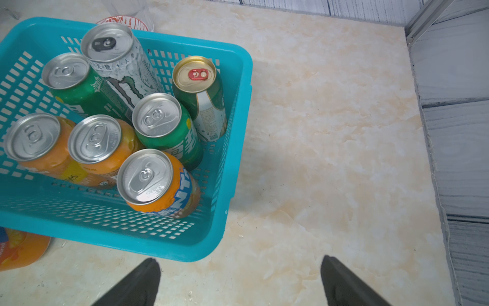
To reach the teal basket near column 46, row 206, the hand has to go left.
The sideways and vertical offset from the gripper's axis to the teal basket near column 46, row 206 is 0.24 m left and 0.05 m down.
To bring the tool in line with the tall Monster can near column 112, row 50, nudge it left.
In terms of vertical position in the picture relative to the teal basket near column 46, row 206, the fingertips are further down.
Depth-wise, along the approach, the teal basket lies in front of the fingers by 0.10 m.
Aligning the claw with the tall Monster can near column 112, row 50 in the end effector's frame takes 0.13 m left and 0.10 m up.
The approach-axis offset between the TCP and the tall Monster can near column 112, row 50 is 0.14 m.
